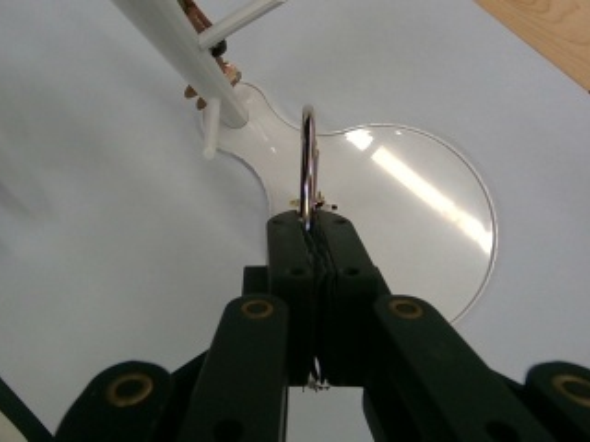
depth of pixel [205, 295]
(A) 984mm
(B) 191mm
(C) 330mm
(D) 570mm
C
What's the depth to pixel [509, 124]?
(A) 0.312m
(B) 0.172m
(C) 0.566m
A
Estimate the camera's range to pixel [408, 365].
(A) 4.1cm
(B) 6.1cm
B
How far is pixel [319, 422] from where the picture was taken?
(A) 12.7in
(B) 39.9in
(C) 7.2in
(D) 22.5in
A
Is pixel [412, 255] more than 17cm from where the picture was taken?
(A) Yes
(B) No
A
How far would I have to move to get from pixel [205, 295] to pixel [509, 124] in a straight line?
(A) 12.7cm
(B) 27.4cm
B
